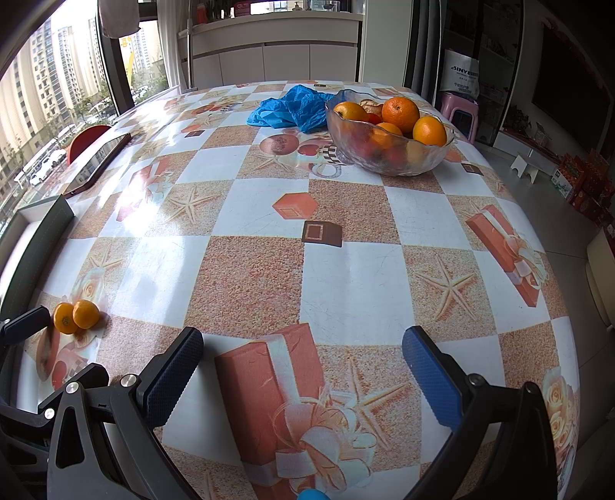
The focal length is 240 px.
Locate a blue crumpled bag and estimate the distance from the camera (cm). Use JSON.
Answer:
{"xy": [292, 110], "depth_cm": 23.3}

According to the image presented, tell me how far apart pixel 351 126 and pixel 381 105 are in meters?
0.092

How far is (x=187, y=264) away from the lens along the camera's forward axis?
0.458 ft

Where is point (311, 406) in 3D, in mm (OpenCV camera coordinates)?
(5, 66, 94)

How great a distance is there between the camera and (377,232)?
0.154 m

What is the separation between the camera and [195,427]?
8.4 cm

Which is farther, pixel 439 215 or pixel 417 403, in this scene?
pixel 439 215

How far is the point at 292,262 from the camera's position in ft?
0.458

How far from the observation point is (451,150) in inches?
8.96

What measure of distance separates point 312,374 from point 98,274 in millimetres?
173

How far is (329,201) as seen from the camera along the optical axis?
0.171 m

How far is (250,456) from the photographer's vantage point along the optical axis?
7.8 cm

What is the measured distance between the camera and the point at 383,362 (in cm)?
10.5

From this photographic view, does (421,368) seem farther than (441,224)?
No

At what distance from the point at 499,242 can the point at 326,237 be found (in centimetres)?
14.8

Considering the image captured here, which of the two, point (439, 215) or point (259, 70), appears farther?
point (259, 70)

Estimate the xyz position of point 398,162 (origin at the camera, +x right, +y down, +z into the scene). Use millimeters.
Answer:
(79, -81, 168)

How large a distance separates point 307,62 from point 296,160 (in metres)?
1.412
